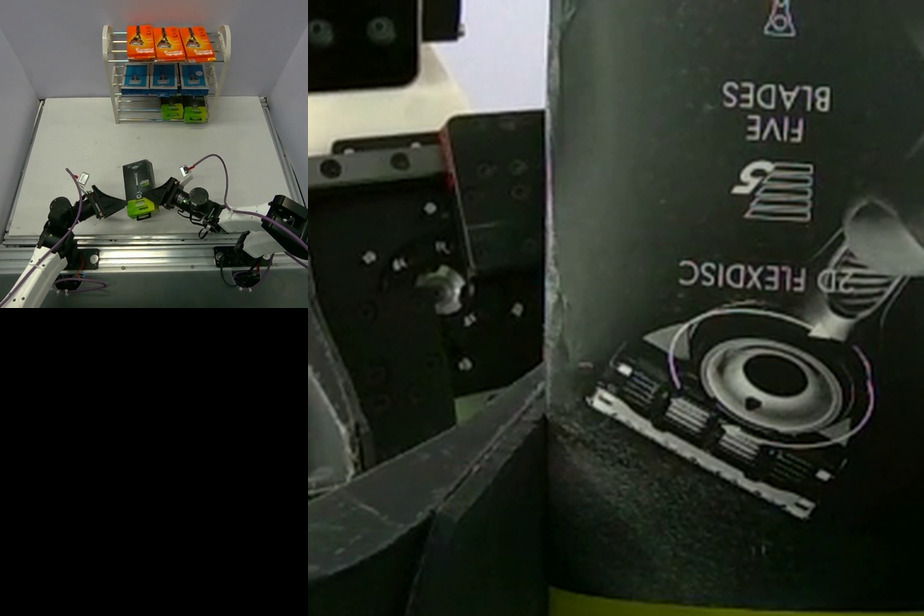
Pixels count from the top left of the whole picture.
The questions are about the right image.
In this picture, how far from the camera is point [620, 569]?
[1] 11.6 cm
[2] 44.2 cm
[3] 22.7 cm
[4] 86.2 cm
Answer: [1] 11.6 cm
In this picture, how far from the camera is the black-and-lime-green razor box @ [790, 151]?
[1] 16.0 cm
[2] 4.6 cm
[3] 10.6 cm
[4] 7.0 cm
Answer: [3] 10.6 cm
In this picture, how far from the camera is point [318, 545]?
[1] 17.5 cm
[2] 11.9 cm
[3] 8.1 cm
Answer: [3] 8.1 cm
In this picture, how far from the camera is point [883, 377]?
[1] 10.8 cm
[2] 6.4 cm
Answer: [1] 10.8 cm
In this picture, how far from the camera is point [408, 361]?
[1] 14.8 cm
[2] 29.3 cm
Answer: [2] 29.3 cm
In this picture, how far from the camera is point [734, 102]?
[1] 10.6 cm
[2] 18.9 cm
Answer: [1] 10.6 cm
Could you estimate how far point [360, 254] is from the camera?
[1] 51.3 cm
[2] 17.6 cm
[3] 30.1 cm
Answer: [3] 30.1 cm
